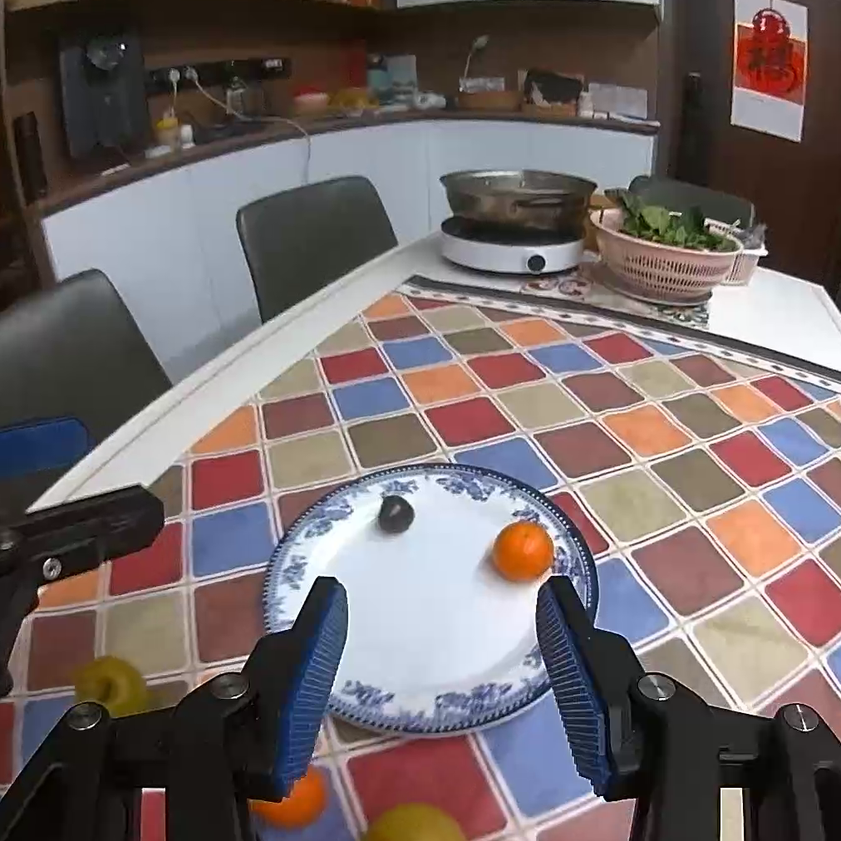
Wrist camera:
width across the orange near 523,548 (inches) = 1.5
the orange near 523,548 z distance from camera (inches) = 12.4
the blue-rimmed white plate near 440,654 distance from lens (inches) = 11.4
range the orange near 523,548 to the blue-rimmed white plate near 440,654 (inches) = 3.3
